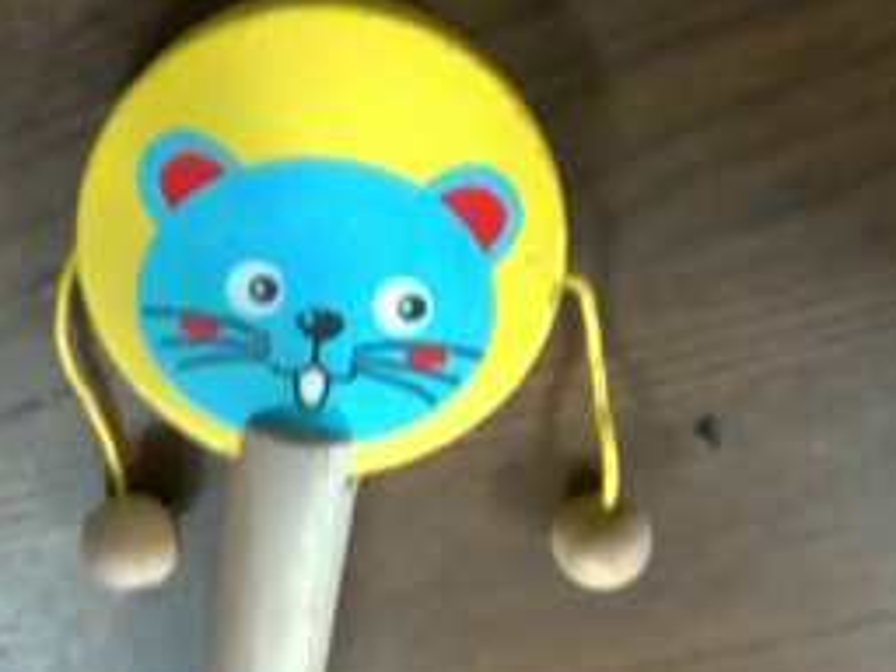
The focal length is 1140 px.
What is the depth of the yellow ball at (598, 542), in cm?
13.2
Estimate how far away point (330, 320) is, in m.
0.119
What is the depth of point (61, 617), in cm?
16.0
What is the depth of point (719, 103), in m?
0.115
